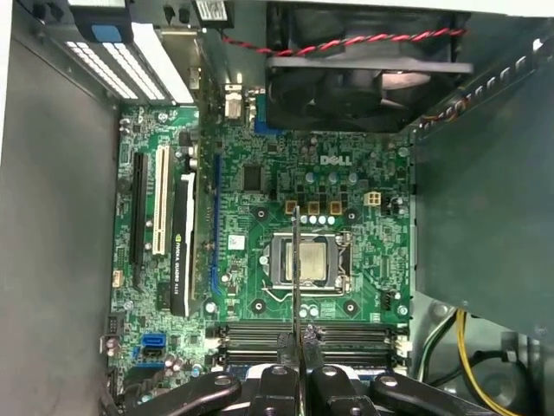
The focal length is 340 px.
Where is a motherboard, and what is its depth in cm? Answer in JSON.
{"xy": [212, 185], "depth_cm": 25.4}
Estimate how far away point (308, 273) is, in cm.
27.5
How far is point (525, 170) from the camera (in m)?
0.168
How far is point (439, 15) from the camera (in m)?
0.140
